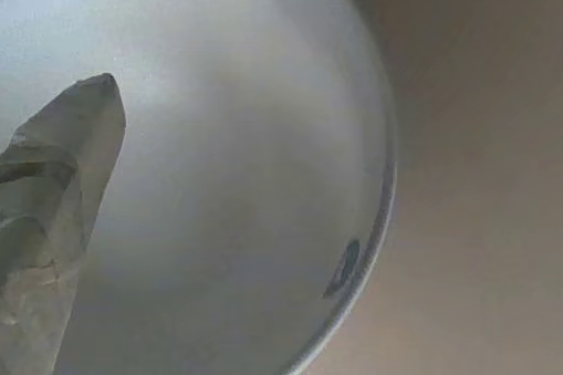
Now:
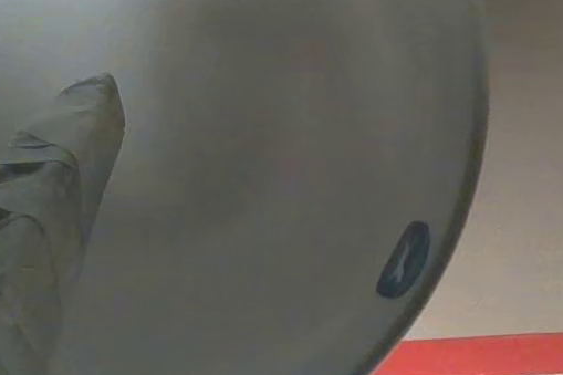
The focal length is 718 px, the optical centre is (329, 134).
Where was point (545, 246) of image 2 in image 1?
[480, 330]
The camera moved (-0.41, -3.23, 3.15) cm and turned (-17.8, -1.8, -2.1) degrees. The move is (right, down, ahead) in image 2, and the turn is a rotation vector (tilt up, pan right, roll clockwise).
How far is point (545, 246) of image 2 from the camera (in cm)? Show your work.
In image 1: (480, 330)
Lens distortion: small
Without the rotation = (480, 330) rotated by (17.8, 1.8, 2.1) degrees = (495, 108)
Disparity in y = 108 − 246 = -138 px
Pixels from centre = 108 − 134 = -26 px
Depth = (focal length × move down − pixels from centre × move ahead) ÷ disparity = (718 × (-3.23) − (-26) × 3.15) ÷ (-138) = (-2319.14 − (-81.9)) ÷ (-138) = -2237.24 ÷ (-138) = 16.2 cm
